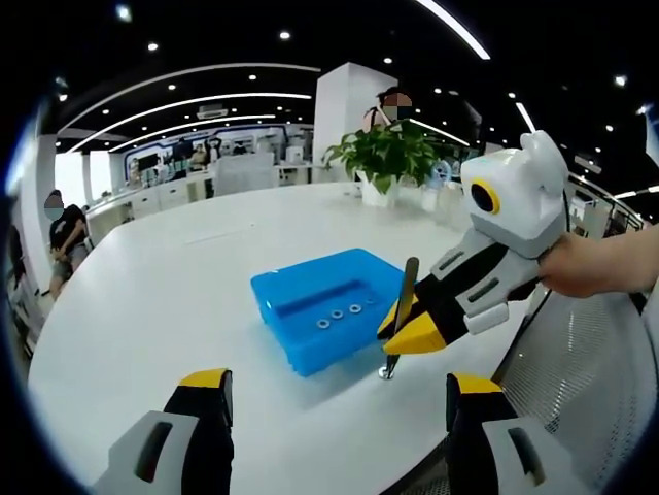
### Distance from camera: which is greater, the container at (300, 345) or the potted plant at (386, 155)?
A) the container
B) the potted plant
B

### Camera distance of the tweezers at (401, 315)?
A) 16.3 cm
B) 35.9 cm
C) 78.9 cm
A

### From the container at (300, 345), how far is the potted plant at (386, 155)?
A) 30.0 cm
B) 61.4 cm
B

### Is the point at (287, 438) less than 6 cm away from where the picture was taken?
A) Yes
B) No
B

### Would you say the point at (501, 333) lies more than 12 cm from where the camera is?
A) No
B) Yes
B

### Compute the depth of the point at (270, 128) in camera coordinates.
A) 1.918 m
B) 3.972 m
B

